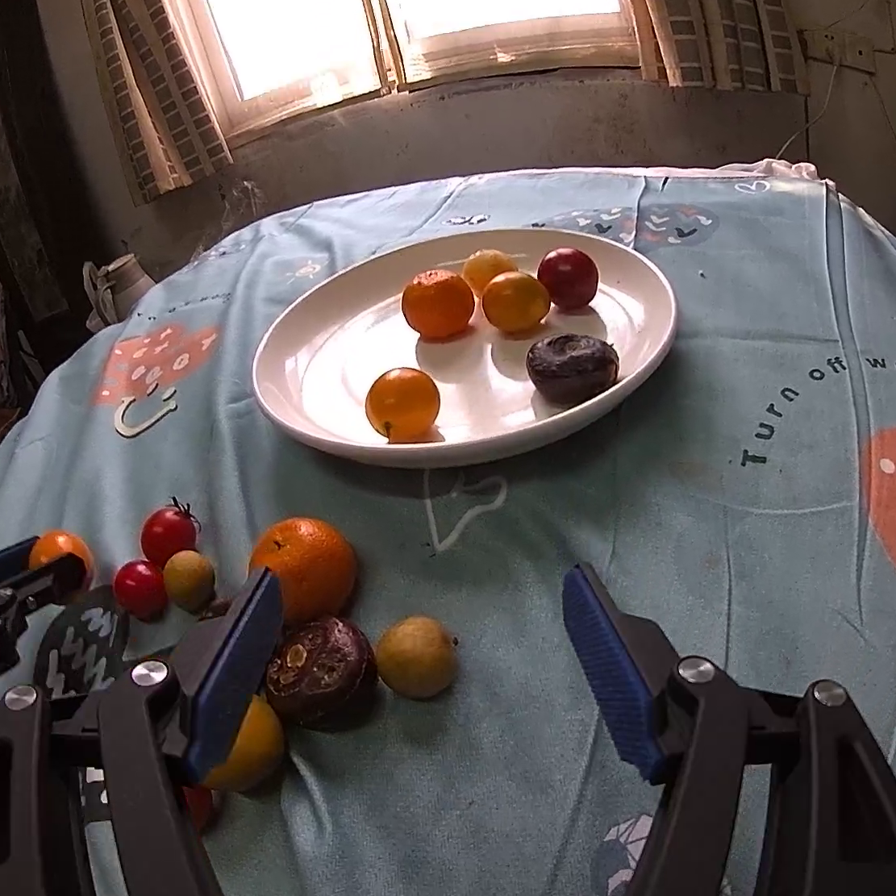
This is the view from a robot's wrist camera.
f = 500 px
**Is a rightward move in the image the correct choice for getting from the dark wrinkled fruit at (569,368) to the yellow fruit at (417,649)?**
No

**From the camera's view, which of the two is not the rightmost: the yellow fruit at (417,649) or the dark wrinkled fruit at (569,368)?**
The yellow fruit

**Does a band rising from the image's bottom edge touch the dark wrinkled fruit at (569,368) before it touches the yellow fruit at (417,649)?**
No

